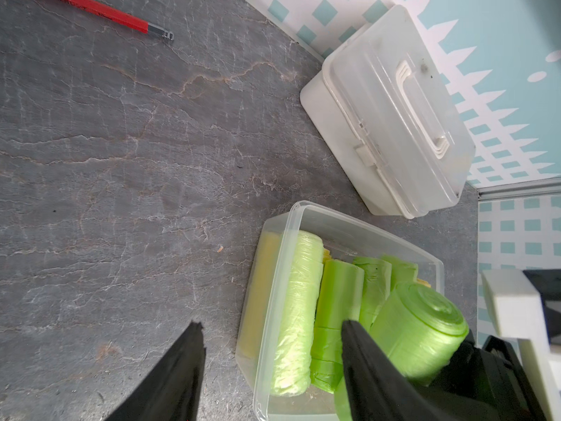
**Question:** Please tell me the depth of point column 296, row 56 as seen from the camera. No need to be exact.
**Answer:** Point column 296, row 56 sits about 15 inches away.

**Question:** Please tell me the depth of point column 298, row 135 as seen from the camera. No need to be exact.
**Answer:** Point column 298, row 135 sits about 14 inches away.

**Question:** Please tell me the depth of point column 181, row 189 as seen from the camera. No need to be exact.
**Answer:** Point column 181, row 189 sits about 11 inches away.

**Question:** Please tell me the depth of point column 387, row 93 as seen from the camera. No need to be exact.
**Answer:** Point column 387, row 93 sits about 11 inches away.

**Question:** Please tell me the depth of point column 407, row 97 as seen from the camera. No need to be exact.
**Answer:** Point column 407, row 97 sits about 12 inches away.

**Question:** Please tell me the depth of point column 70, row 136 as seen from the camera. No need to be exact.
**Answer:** Point column 70, row 136 sits about 8 inches away.

